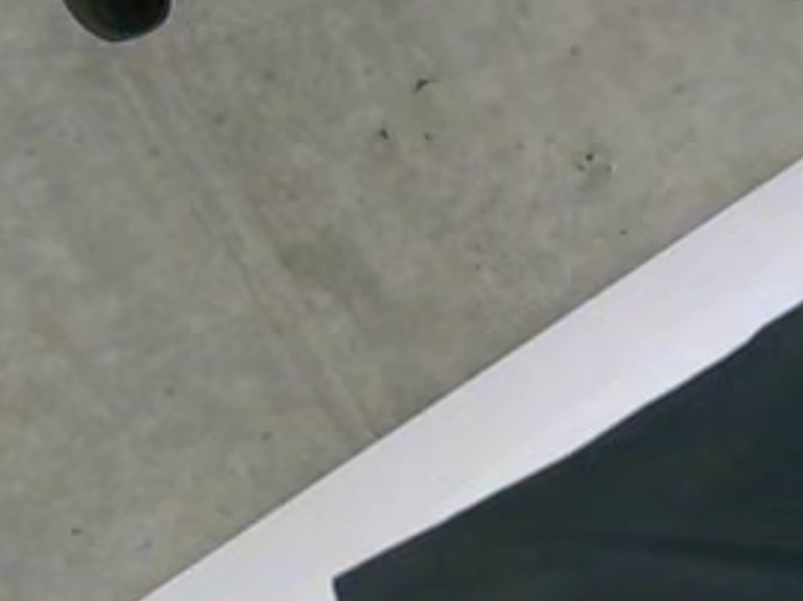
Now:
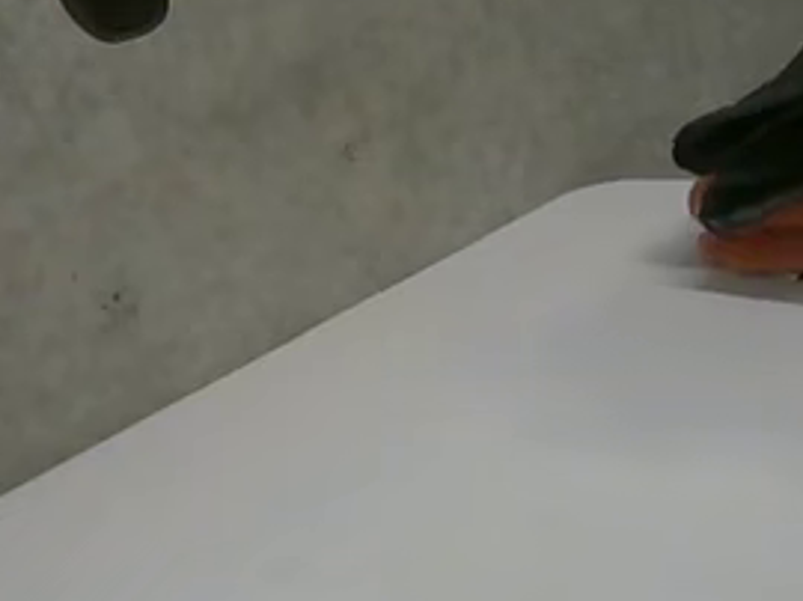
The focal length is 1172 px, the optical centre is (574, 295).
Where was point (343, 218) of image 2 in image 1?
[794, 59]
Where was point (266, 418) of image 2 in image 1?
[746, 241]
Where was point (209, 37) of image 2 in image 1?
out of view
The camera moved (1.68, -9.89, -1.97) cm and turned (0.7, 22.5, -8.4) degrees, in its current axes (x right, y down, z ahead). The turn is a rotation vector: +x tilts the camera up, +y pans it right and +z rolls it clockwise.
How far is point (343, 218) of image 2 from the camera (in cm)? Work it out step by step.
Match in image 1: (794, 59)
Lens distortion: small
Without the rotation = (794, 59) rotated by (-0.7, -22.5, 8.4) degrees = (361, 75)
Shift in y = 75 - 218 = -143 px
Pixels from centre = 75 - 295 = -220 px
Depth = (focal length · move down - pixels from centre · move ahead) / shift = (1172 · (-9.89) - (-220) · (-1.97)) / (-143) = (-11591.08 - 433.4) / (-143) = -12024.48 / (-143) = 84.1 cm
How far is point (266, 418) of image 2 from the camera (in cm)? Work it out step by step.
Match in image 1: (746, 241)
Lens distortion: small
Without the rotation = (746, 241) rotated by (-0.7, -22.5, 8.4) degrees = (285, 246)
Shift in y = 246 - 418 = -172 px
Pixels from centre = 246 - 295 = -49 px
Depth = (focal length · move down - pixels from centre · move ahead) / shift = (1172 · (-9.89) - (-49) · (-1.97)) / (-172) = (-11591.08 - 96.53) / (-172) = -11687.61 / (-172) = 68.0 cm
